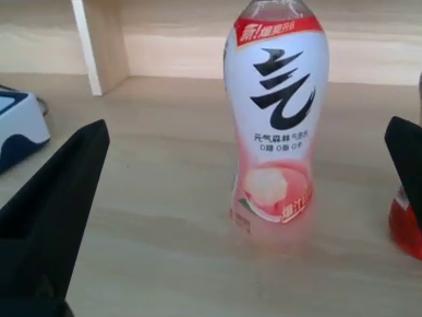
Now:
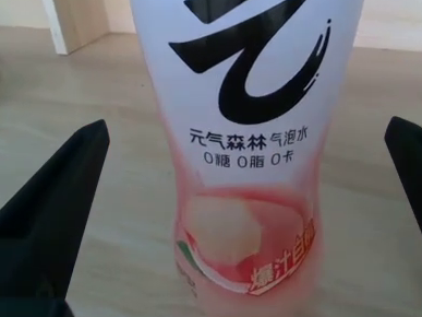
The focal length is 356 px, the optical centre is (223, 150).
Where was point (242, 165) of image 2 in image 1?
[279, 150]
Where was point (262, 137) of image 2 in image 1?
[288, 135]
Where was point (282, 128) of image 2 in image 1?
[297, 131]
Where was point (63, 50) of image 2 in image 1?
[99, 92]
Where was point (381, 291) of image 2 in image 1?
[352, 230]
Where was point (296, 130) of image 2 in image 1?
[302, 132]
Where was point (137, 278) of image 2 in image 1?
[205, 234]
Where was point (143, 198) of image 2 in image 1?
[195, 191]
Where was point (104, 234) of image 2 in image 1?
[175, 213]
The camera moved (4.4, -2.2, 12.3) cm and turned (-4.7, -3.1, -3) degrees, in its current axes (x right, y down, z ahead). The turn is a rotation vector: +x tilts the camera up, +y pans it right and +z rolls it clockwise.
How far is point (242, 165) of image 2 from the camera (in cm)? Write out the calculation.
In image 1: (279, 150)
Lens distortion: small
Without the rotation = (279, 150) rotated by (4.7, 3.1, 3) degrees = (300, 124)
Parallax in x = 300 - 242 = 58 px
Pixels from centre = 300 - 223 = 77 px
Depth = (focal length · move right - pixels from centre · move ahead) / parallax = (356 · 4.4 - 77 · 12.3) / 58 = (1566.4 - 947.1) / 58 = 619.3 / 58 = 10.7 cm
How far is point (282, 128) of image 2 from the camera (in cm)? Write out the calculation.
In image 1: (297, 131)
Lens distortion: small
Without the rotation = (297, 131) rotated by (4.7, 3.1, 3) degrees = (320, 106)
Parallax in x = 320 - 282 = 38 px
Pixels from centre = 320 - 223 = 97 px
Depth = (focal length · move right - pixels from centre · move ahead) / parallax = (356 · 4.4 - 97 · 12.3) / 38 = (1566.4 - 1193.1) / 38 = 373.3 / 38 = 9.8 cm
